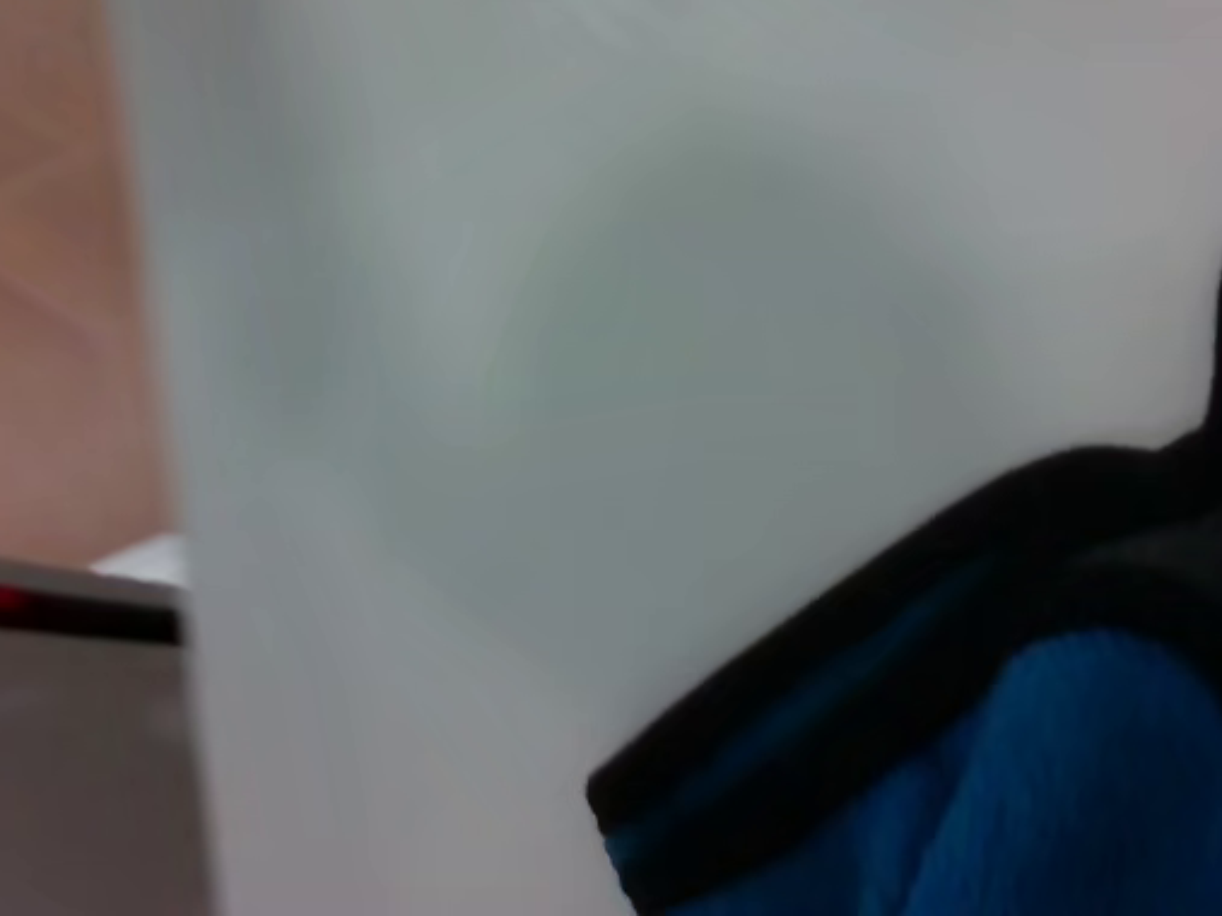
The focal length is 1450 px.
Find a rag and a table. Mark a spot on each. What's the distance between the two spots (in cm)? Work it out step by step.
Rag: at (1093, 774), depth ≈ 19.7 cm
Table: at (695, 242), depth ≈ 24.4 cm
Gap across the image ≈ 8.9 cm
Depth gap = 24.4 - 19.7 = 4.7 cm
Total distance = sqrt(gap across the image^2 + depth gap^2) = sqrt(8.9^2 + 4.7^2) = 10.1 cm
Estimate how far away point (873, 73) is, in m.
0.24
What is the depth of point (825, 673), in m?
0.21
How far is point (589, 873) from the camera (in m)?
0.23
